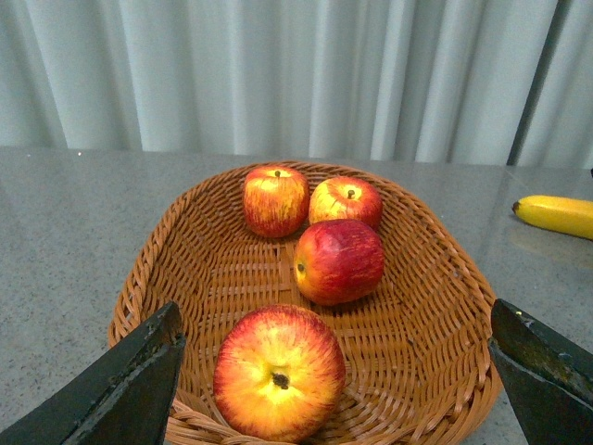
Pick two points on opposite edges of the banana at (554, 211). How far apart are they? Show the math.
True size: about 4.0 cm
Edges: (551, 229), (558, 197)
Apparent size = sqrt((558 - 551)^2 + (229 - 197)^2) = 33 px
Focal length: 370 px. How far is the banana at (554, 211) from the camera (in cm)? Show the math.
Distance from the camera = focal length * true size / apparent size = 370 * 4.0 / 33 = 44.8 cm
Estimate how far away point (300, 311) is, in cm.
18.8
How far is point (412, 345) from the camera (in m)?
0.267
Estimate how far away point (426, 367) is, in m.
0.242
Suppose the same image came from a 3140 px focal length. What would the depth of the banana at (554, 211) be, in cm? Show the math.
Distance from the camera = focal length * true size / apparent size = 3140 * 4.0 / 33 = 380.6 cm
